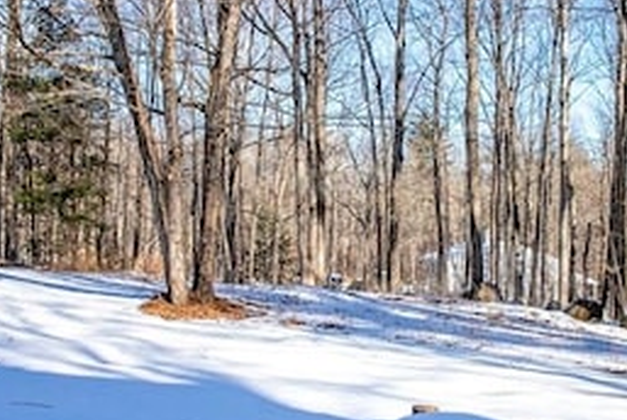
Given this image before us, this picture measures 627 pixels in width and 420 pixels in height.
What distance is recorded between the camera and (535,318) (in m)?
12.0

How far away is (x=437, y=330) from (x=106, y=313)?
13.4 feet

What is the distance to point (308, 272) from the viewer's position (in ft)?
53.7

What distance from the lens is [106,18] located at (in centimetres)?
870

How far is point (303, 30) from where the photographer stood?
17.9m

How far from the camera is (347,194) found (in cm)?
4432

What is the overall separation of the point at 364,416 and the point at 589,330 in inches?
308

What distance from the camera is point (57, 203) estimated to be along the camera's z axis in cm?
2167

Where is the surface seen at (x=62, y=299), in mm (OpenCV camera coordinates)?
(-3028, 1106, 8879)

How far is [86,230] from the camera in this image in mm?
24771

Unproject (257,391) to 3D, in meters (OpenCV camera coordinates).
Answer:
(-0.36, 1.22, 4.75)

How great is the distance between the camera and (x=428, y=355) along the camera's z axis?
6.75m

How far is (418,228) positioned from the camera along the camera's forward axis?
48.8m

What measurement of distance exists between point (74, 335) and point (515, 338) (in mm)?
5394

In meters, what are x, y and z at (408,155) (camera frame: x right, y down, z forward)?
(5.26, -2.89, 38.86)
